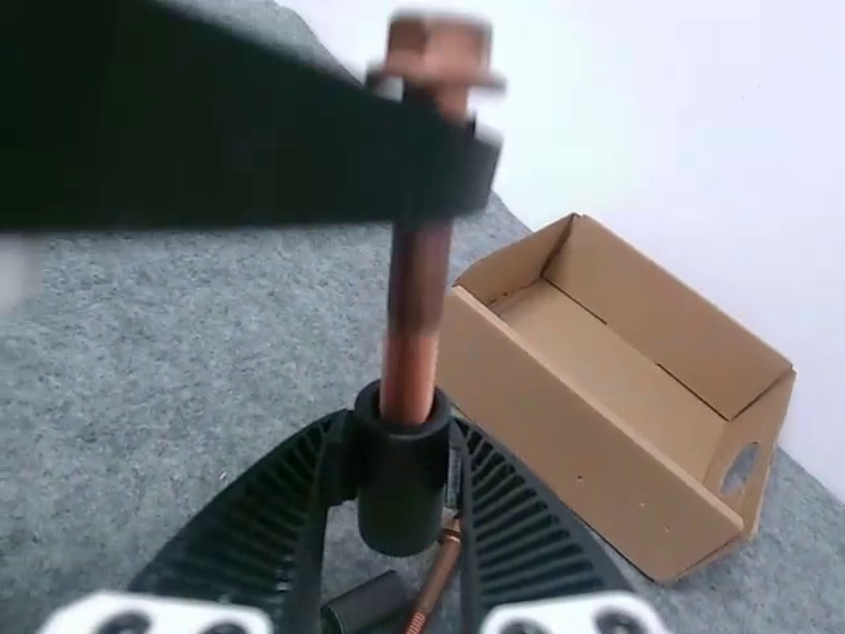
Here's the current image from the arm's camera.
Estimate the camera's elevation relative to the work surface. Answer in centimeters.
25.6

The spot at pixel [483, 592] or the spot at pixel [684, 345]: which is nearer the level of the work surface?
spot at pixel [684, 345]

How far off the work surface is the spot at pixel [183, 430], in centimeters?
0.0

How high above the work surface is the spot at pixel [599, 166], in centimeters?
7.3

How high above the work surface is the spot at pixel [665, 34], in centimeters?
17.8

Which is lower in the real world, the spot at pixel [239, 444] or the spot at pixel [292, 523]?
spot at pixel [239, 444]

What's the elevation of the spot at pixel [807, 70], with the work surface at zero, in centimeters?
20.6

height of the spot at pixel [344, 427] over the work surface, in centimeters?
15.7

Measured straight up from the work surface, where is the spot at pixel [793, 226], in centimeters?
12.4

